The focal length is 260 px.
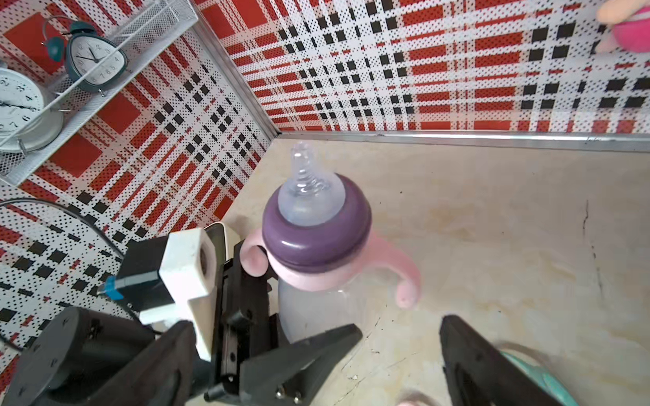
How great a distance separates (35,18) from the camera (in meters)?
0.418

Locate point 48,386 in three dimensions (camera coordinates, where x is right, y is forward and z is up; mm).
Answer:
(-164, 154, -101)

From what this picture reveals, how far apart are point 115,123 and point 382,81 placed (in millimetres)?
595

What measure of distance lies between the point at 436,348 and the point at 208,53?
80.6 centimetres

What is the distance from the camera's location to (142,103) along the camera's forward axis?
0.582 m

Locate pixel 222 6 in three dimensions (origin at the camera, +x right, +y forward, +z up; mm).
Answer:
(-239, 587, 429)

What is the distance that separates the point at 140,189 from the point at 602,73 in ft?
2.997

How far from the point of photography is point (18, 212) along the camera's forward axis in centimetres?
45.2

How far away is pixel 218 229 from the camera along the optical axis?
2.024ft

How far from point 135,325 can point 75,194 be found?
19.42 inches

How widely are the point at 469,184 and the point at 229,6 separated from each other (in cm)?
63.3

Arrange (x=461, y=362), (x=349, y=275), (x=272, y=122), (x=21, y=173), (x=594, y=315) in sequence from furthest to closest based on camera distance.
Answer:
1. (x=272, y=122)
2. (x=21, y=173)
3. (x=594, y=315)
4. (x=349, y=275)
5. (x=461, y=362)

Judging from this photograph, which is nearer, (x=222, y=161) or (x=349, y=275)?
(x=349, y=275)

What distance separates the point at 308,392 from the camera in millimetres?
193

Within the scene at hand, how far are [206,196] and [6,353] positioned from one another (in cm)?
46.2

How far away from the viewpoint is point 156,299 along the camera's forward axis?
0.153 m

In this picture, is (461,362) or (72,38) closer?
(461,362)

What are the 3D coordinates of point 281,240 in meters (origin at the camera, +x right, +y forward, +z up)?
(-0.025, 0.147, -0.019)

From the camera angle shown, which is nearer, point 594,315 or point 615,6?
point 615,6

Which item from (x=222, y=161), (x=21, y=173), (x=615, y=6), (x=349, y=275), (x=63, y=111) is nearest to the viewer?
(x=349, y=275)

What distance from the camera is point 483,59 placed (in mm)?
480

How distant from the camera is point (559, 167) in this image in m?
0.475

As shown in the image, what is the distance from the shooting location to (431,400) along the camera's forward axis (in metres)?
0.370
